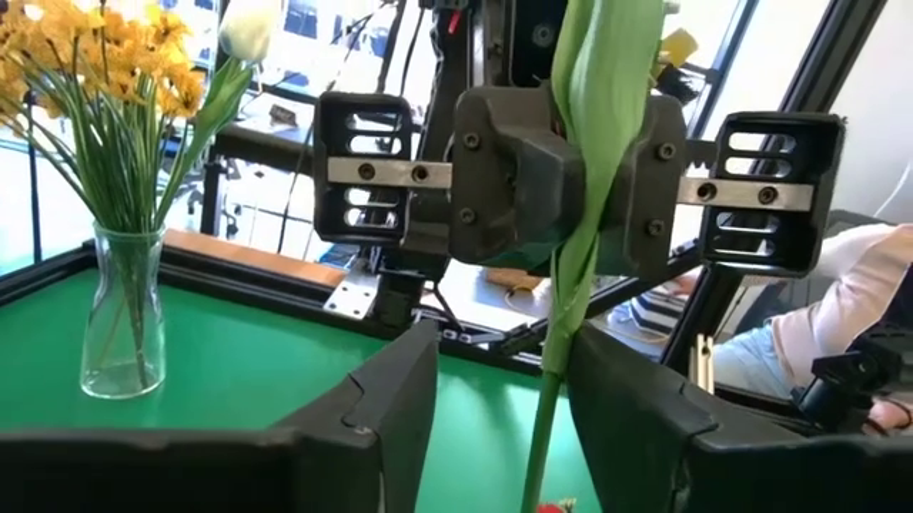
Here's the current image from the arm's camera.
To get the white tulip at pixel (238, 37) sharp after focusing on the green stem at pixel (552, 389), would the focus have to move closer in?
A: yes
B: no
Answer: B
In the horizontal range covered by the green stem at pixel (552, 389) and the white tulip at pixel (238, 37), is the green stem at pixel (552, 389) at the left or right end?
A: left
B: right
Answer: B
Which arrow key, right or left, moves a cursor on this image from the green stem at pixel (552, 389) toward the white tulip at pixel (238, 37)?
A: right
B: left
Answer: B
